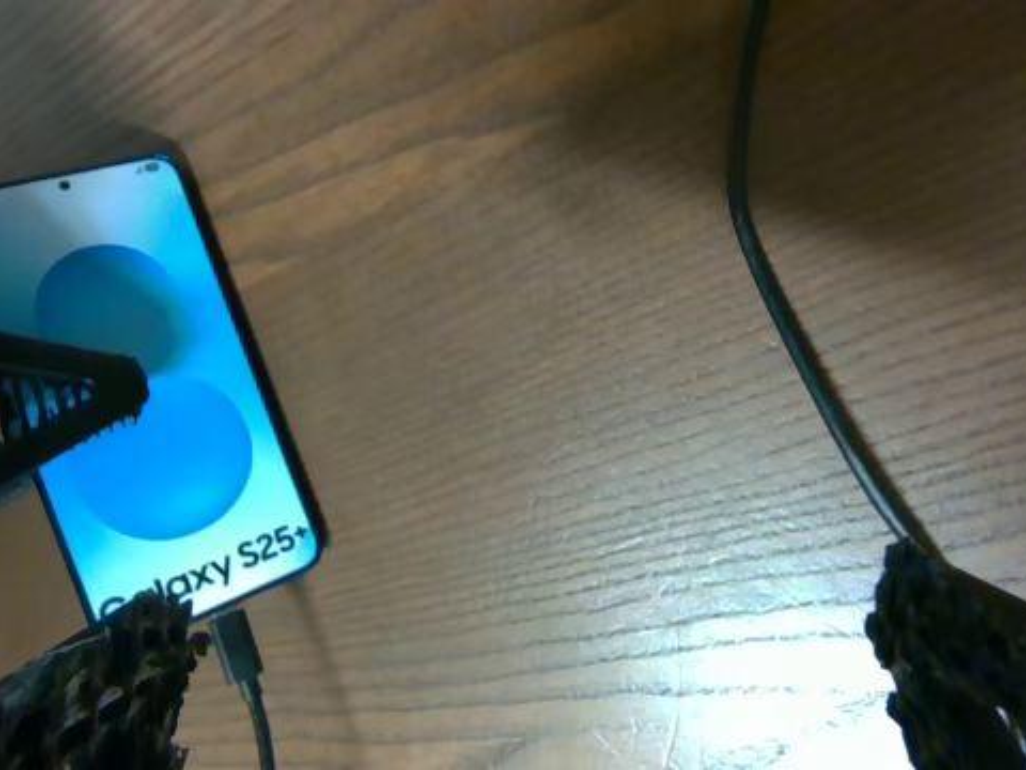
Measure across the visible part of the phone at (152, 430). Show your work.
Real size ≈ 15.5 cm
Opposite edges: (56, 175), (219, 607)
Size in pixels = √((219 − 56)² + (607 − 175)²) = 462 px
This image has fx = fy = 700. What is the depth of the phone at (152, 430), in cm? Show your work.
Distance from the camera = focal length × real size ÷ size in pixels = 700 × 15.5 ÷ 462 = 23.5 cm
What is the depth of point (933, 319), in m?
0.174
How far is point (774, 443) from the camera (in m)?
0.191
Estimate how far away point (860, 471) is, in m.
0.183
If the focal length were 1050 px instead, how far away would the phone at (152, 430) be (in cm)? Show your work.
Distance from the camera = focal length × real size ÷ size in pixels = 1050 × 15.5 ÷ 462 = 35.2 cm
